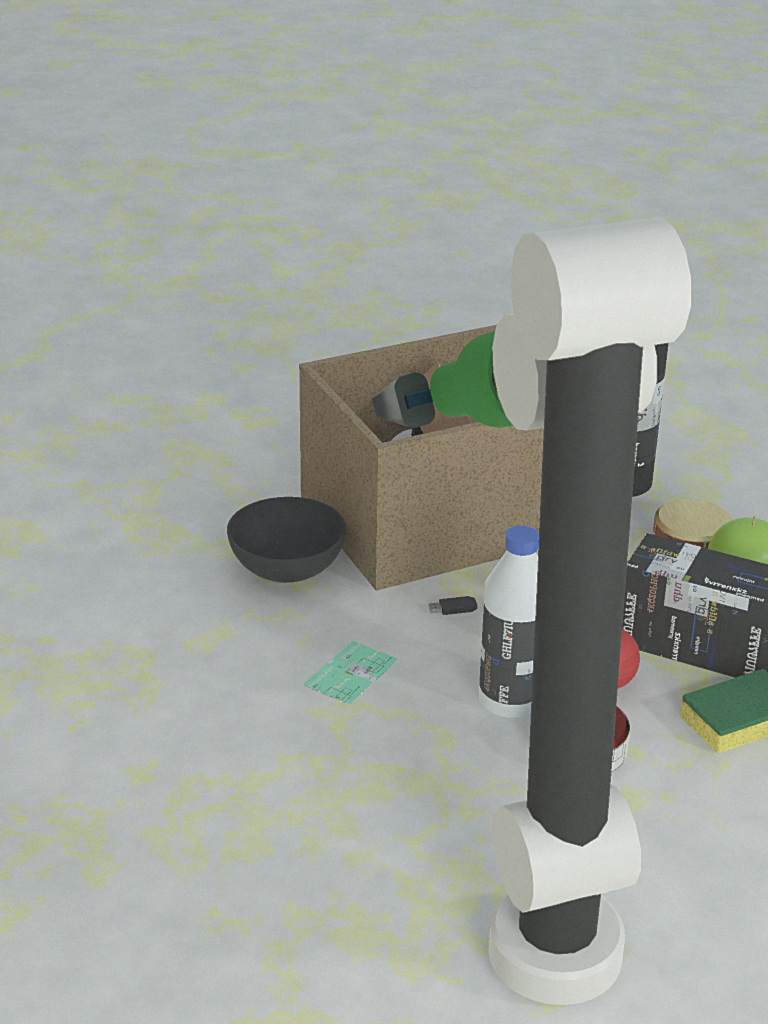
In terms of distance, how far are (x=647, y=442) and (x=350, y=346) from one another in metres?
0.502

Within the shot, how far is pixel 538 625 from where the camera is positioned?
3.850 feet

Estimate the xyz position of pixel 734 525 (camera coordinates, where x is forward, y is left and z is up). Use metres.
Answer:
(1.744, -0.360, -0.014)

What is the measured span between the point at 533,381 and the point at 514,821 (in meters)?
0.338

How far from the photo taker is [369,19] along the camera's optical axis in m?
3.518

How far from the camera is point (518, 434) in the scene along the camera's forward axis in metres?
1.744

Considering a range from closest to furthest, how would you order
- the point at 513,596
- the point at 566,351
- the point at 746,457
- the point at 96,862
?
the point at 566,351, the point at 96,862, the point at 513,596, the point at 746,457

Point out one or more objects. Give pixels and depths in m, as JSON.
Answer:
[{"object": "plug", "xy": [454, 605], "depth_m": 1.731}, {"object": "card", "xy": [350, 672], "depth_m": 1.646}]

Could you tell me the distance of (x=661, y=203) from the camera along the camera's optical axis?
2684 mm

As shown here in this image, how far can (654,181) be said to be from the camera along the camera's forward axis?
2764 millimetres

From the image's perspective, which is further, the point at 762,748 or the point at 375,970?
the point at 762,748

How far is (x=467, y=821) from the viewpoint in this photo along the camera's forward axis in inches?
57.93

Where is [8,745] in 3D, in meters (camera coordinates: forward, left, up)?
(1.547, 0.342, -0.213)

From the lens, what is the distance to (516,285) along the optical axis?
1.077 metres

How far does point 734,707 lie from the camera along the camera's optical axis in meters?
1.567

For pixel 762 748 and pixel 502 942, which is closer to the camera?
pixel 502 942

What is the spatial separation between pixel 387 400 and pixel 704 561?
438mm

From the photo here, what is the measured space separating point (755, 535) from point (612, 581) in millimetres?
632
